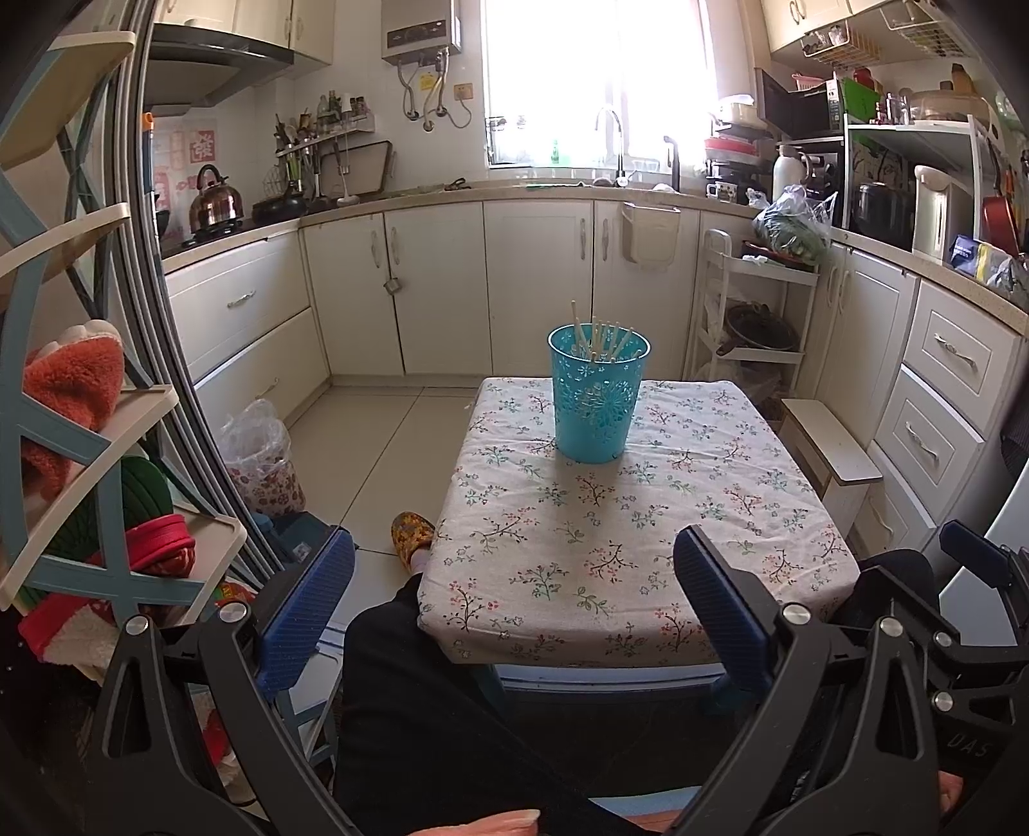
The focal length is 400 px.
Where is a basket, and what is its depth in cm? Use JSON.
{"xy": [595, 396], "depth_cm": 46.9}
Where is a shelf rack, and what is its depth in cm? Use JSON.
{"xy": [716, 242], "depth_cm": 102.9}
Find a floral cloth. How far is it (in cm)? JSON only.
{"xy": [552, 552], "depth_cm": 40.4}
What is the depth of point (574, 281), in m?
1.312
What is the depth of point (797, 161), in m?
0.920
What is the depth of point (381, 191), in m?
1.570
